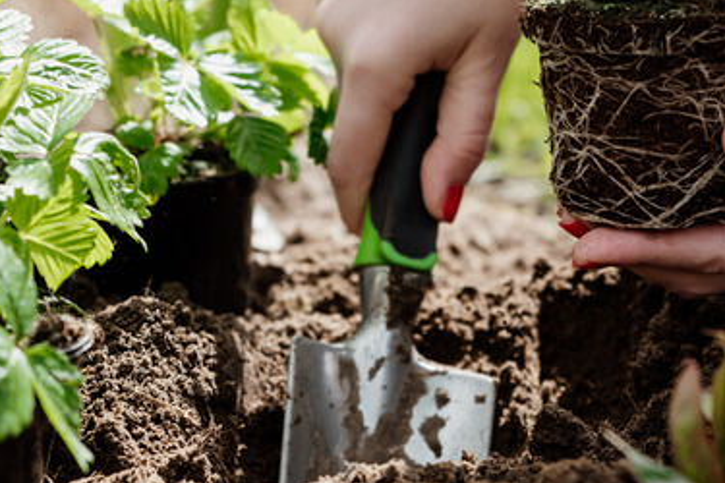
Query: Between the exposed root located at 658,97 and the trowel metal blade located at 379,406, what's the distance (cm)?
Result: They're about 17.4 cm apart.
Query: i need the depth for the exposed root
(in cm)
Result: About 61.8 cm.
